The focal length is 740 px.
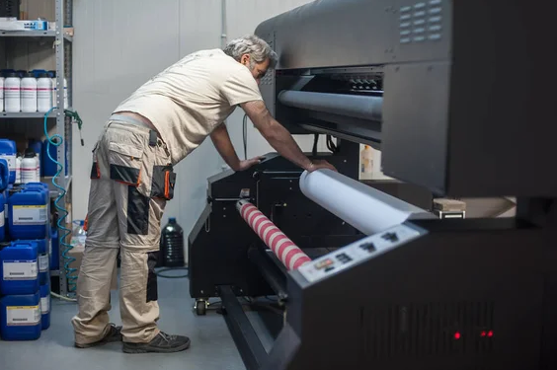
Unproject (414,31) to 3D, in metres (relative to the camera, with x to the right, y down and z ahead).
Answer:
(0.29, -0.33, 1.58)

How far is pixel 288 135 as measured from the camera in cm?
311

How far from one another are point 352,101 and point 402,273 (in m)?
0.88

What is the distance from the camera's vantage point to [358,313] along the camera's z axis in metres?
1.56

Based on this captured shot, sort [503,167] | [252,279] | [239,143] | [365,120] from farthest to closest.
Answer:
1. [239,143]
2. [252,279]
3. [365,120]
4. [503,167]

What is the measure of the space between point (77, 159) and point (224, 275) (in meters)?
1.56

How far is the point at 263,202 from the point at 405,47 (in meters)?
2.17

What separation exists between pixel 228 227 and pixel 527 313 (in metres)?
2.33

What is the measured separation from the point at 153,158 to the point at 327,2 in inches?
44.8

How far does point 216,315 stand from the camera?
3.90m

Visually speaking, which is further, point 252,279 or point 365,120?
point 252,279

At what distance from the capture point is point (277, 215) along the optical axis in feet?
12.3

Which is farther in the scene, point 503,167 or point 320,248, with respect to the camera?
point 320,248

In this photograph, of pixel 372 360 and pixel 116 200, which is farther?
pixel 116 200

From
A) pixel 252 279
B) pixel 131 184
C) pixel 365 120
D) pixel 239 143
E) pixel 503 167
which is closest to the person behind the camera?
pixel 503 167

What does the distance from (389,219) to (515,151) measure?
64 cm

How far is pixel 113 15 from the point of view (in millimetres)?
4763

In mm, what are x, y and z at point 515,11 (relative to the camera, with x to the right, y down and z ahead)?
(440, -323, 1382)

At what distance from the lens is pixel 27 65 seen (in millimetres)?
4488

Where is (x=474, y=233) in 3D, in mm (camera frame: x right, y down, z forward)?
(411, 101, 1555)

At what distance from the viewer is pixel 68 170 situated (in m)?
4.69

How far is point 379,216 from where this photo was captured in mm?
2111

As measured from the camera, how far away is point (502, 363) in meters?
1.61
